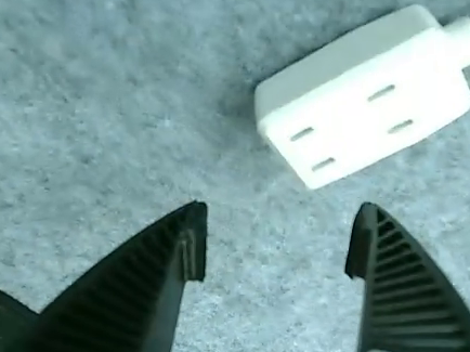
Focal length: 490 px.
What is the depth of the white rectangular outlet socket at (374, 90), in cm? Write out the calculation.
Physical size ≈ 3.5 cm
Endpoints: (346, 34), (403, 149)
Apparent size = √((403 − 346)² + (149 − 34)²) = 128 px
Depth = focal length × physical size / apparent size = 490 × 3.5 / 128 = 13.4 cm
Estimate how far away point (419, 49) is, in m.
0.117
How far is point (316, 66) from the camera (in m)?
0.131
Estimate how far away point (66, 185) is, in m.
0.170
